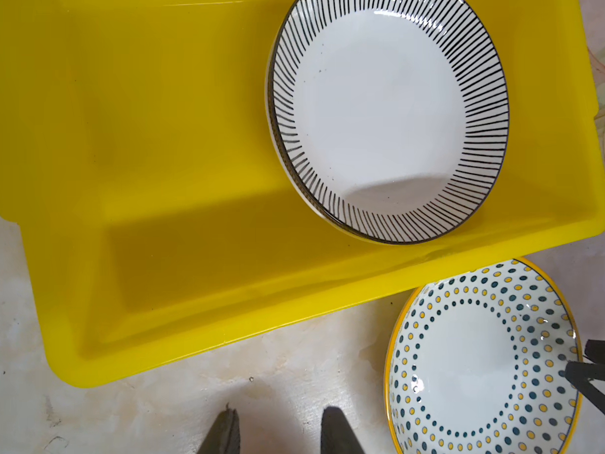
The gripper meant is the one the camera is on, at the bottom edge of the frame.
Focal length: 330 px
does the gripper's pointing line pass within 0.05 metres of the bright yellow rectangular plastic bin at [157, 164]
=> No
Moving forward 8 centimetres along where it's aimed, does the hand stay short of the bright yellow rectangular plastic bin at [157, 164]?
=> Yes
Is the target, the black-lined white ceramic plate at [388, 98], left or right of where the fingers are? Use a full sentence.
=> For alignment with the black-lined white ceramic plate at [388, 98], the direction of travel is right.
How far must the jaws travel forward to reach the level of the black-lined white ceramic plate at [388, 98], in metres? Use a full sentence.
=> Measured along the approach axis, the fingertips are short of the black-lined white ceramic plate at [388, 98] by 0.244 metres.
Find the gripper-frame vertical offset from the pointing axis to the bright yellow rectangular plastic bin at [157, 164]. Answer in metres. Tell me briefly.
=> It's 0.024 metres up in the gripper's frame.
